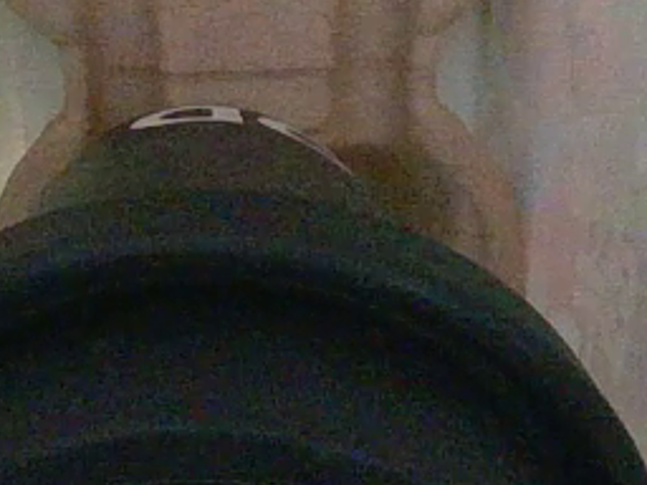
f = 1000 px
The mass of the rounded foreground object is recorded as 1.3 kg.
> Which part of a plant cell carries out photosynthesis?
The chloroplast
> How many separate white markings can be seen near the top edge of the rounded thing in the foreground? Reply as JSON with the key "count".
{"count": 2}
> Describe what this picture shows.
A blurry close-up shows a large, dark, rounded object with white markings near its top, in front of a beige-brown shape and a pale background.
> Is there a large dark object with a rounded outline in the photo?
Yes, there is.
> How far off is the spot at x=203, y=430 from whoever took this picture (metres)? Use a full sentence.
From the lens, the spot at x=203, y=430 is about 0.067 m away.
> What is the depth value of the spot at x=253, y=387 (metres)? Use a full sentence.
Looking through the camera, the spot at x=253, y=387 is about 0.071 m away.
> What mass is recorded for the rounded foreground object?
1.3 kg
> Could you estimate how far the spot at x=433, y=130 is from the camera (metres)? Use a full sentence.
The spot at x=433, y=130 sits 0.197 m from the camera.
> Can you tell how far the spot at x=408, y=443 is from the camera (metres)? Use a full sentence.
Looking through the camera, the spot at x=408, y=443 is about 0.072 m away.
